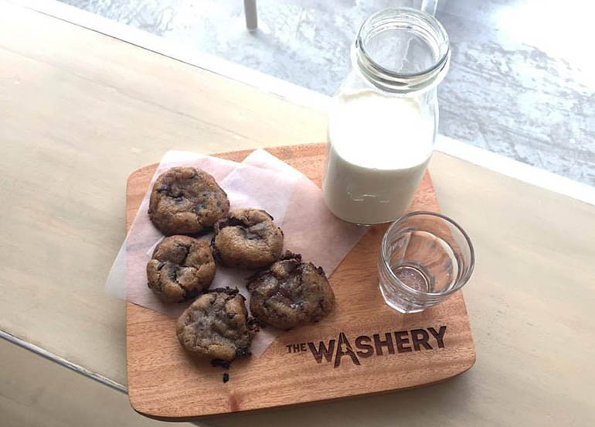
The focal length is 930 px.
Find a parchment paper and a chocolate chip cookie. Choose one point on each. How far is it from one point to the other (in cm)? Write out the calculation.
Parchment paper: at (240, 193), depth ≈ 72.7 cm
Chocolate chip cookie: at (290, 293), depth ≈ 66.8 cm
Offset across the image ≈ 8.3 cm
Depth offset = 72.7 - 66.8 = 5.9 cm
Straight-line distance = √(offset across the image² + depth offset²) = √(8.3² + 5.9²) = 10.2 cm
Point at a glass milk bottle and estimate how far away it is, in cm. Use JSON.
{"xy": [385, 116], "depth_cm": 65.7}
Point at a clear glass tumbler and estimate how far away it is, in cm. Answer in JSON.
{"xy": [423, 261], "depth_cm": 71.4}
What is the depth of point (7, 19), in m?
0.817
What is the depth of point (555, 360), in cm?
67.8
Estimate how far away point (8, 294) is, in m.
0.697
